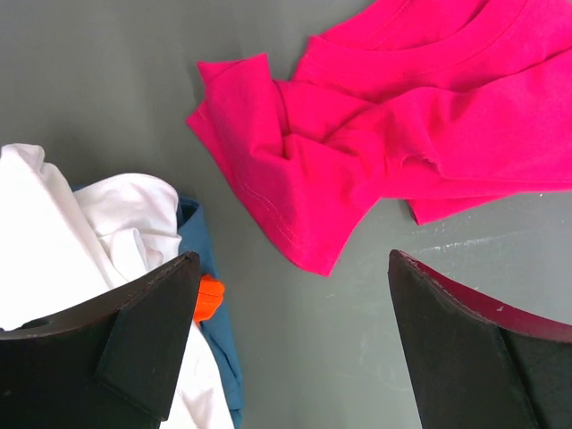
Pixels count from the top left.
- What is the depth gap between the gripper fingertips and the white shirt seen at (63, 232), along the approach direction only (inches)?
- Counting only the direction the gripper points, the white shirt seen at (63, 232) is ahead of the jaw tips by 1.1 in.
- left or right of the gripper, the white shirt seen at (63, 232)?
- The lateral correction needed for the white shirt seen at (63, 232) is to the left.
